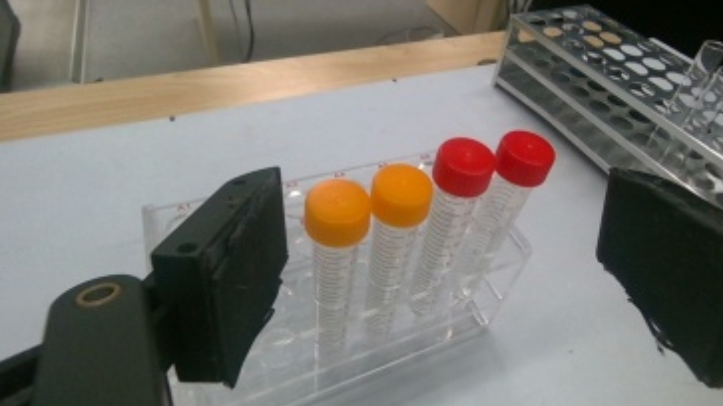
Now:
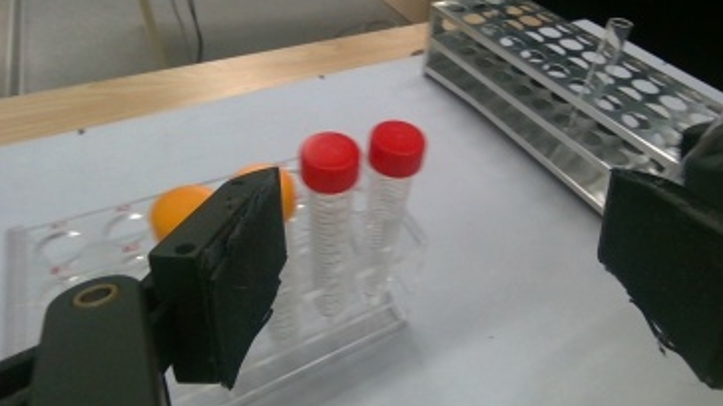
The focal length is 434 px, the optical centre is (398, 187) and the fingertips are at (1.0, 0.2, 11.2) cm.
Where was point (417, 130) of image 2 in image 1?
[544, 142]
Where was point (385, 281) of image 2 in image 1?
[477, 286]
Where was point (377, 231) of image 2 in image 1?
[484, 237]
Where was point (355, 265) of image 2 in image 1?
[458, 269]
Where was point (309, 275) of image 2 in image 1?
[413, 276]
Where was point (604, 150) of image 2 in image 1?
[687, 172]
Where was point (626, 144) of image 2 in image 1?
[712, 167]
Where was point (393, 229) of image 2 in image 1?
[500, 236]
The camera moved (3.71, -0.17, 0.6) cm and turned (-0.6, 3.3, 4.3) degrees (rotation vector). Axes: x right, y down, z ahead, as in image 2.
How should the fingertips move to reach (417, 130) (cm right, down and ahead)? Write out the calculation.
Same point in image 1: (544, 142)
Lens distortion: small
Without the rotation = (544, 142) rotated by (0.6, -3.3, -4.3) degrees = (513, 128)
Disparity in x = 513 - 417 = 96 px
Pixels from centre = 513 - 398 = 115 px
Depth = (focal length * move right - pixels from centre * move ahead) / disparity = (434 * 3.71 - 115 * 0.6) / 96 = (1610.14 - 69) / 96 = 1541.14 / 96 = 16.1 cm
Right of the camera = (x - centre x) * depth / focal length = (417 - 398) * 16.1 / 434 = 0.7 cm
Down from the camera = (y - centre y) * depth / focal length = (130 - 187) * 16.1 / 434 = -2.1 cm
Offset = (right, down, depth) - fingertips = (0.7, -2.1, 16.1) - (1.0, 0.2, 11.2) = (-0.3, -2.3, 4.9) cm
Between the fingers? no
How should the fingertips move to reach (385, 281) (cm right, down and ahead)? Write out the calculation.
Same point in image 1: (477, 286)
Lens distortion: small
Without the rotation = (477, 286) rotated by (0.6, -3.3, -4.3) degrees = (458, 275)
Disparity in x = 458 - 385 = 73 px
Pixels from centre = 458 - 398 = 60 px
Depth = (focal length * move right - pixels from centre * move ahead) / disparity = (434 * 3.71 - 60 * 0.6) / 73 = (1610.14 - 36) / 73 = 1574.14 / 73 = 21.6 cm
Right of the camera = (x - centre x) * depth / focal length = (385 - 398) * 21.6 / 434 = -0.6 cm
Down from the camera = (y - centre y) * depth / focal length = (281 - 187) * 21.6 / 434 = 4.7 cm
Offset = (right, down, depth) - fingertips = (-0.6, 4.7, 21.6) - (1.0, 0.2, 11.2) = (-1.6, 4.5, 10.4) cm
Between the fingers? no
